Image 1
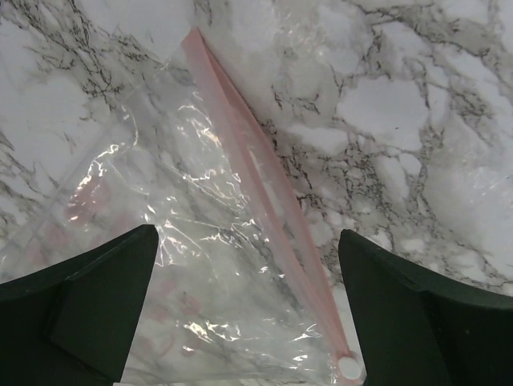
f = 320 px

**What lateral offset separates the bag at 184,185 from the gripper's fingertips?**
2.1 inches left.

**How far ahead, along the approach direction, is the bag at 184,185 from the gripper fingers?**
3.5 inches.

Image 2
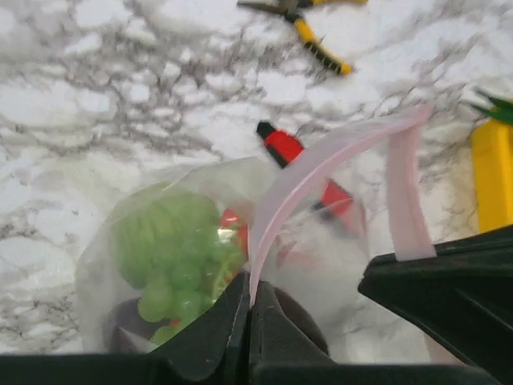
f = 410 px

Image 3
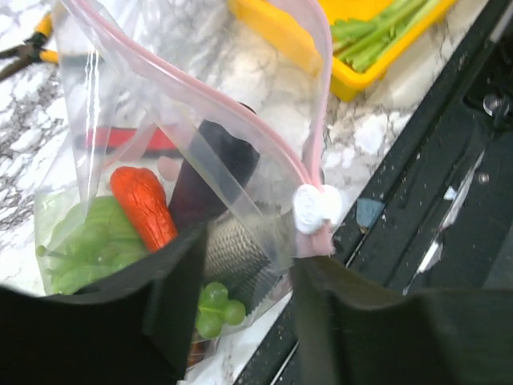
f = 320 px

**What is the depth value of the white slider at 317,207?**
4.3 inches.

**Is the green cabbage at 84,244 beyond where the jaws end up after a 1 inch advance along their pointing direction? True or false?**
True.

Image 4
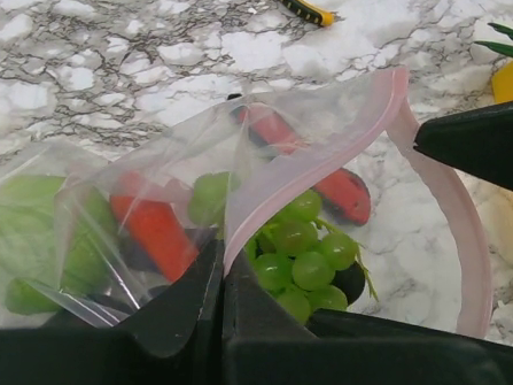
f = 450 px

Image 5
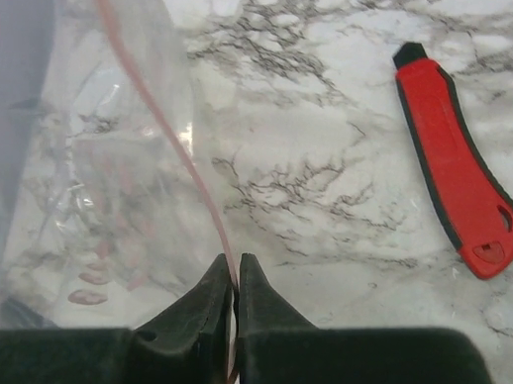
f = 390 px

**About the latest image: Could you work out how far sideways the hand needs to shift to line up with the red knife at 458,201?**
5.0 inches right.

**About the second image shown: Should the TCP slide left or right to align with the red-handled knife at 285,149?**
Right.

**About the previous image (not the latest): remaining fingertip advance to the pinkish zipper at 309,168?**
0.7 inches.

